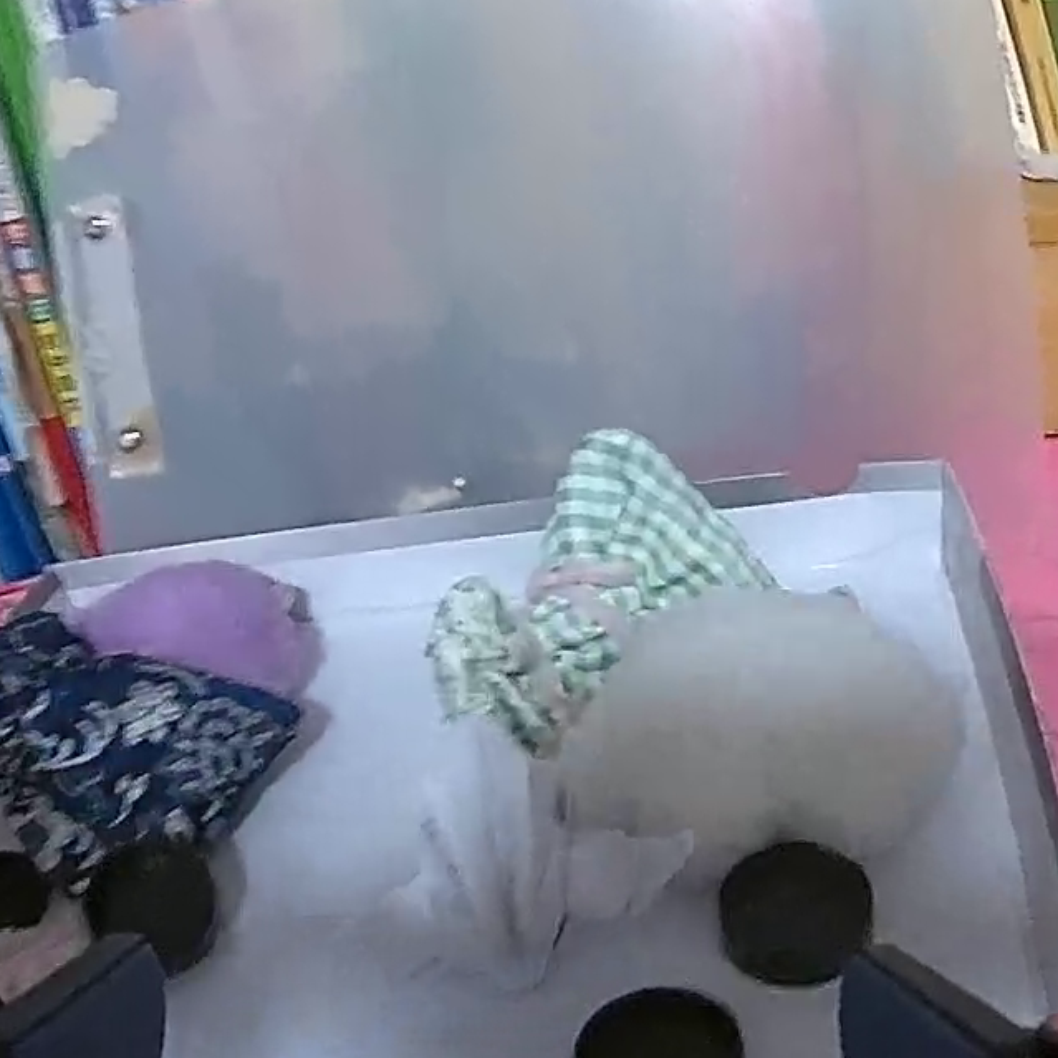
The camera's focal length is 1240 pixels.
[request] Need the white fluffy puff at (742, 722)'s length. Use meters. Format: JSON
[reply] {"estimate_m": 0.093}
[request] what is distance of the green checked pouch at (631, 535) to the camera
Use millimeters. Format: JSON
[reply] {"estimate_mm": 316}
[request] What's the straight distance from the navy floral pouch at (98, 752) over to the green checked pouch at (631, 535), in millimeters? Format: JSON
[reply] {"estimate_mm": 152}
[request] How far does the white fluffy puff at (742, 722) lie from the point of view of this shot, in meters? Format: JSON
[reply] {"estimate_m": 0.269}
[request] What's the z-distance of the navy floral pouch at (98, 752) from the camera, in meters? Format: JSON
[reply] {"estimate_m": 0.315}
